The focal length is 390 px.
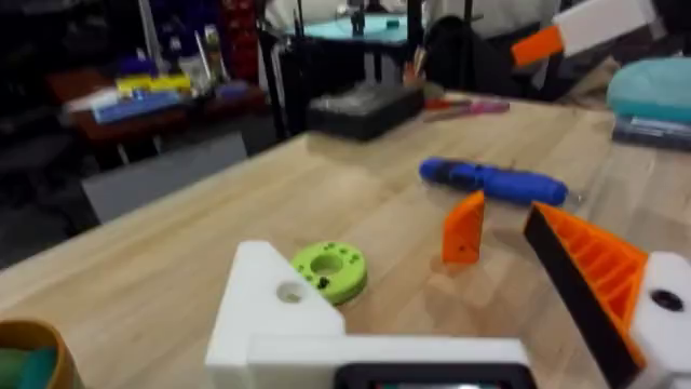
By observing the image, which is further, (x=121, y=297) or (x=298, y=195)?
(x=298, y=195)

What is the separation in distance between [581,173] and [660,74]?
25.2cm

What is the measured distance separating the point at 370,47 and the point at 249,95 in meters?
0.545

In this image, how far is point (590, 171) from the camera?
61.7cm

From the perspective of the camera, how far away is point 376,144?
0.780m

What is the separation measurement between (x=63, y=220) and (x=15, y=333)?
2550mm

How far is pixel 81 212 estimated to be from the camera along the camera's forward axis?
247.4 cm

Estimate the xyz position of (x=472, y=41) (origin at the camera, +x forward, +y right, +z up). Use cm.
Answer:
(146.1, 48.3, 58.2)

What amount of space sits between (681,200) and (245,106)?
4.717 feet

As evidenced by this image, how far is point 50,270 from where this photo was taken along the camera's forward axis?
1.664ft

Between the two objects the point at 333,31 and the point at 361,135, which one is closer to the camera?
the point at 361,135

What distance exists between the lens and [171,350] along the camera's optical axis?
380 mm

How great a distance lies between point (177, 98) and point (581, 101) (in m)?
1.468

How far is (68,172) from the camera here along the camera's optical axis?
2899 mm

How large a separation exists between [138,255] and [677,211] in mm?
707

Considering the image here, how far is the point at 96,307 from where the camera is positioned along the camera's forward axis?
44.1 centimetres

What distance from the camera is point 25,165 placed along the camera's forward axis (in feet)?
6.676

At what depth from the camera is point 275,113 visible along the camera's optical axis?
299.7cm

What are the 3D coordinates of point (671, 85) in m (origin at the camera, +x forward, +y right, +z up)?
(0.659, 0.551, 0.189)

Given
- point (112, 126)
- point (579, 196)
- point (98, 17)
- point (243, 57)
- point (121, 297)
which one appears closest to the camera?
point (121, 297)

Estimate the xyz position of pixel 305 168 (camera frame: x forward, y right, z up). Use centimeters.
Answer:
(71.5, -6.8, 5.5)

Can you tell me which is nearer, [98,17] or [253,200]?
[253,200]

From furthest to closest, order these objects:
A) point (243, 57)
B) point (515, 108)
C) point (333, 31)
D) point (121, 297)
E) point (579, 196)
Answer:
1. point (243, 57)
2. point (333, 31)
3. point (515, 108)
4. point (579, 196)
5. point (121, 297)
